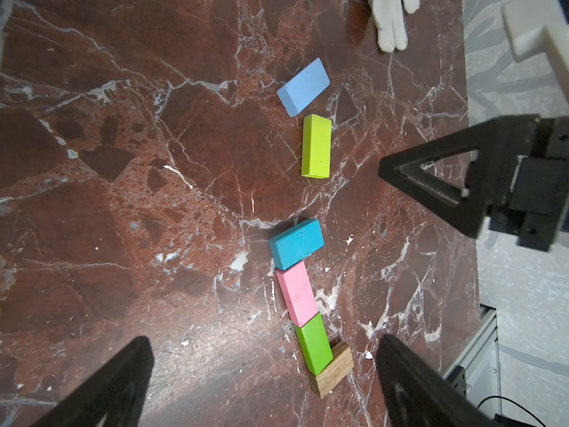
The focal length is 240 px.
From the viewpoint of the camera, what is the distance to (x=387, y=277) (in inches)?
14.63

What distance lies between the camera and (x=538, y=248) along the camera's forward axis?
143mm

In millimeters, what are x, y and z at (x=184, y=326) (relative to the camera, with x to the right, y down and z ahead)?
(-85, 89, 197)

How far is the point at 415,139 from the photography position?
40.9 centimetres

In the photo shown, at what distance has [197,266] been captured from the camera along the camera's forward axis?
0.664ft

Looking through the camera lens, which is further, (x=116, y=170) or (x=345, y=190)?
(x=345, y=190)

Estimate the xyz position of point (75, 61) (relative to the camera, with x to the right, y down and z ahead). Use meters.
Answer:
(-0.141, -0.096, 0.149)

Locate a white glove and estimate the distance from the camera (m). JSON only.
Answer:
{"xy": [391, 26], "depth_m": 0.350}

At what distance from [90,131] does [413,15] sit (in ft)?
1.578

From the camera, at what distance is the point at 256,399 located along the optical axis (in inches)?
9.50

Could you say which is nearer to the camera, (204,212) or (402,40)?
(204,212)

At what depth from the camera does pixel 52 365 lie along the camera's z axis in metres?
0.146

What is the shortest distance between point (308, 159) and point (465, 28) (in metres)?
0.594

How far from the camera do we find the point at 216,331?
21.4 centimetres

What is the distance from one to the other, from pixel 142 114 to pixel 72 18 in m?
0.067

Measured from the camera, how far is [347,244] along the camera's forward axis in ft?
1.042

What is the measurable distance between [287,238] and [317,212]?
6.1cm

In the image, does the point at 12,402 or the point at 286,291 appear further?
the point at 286,291
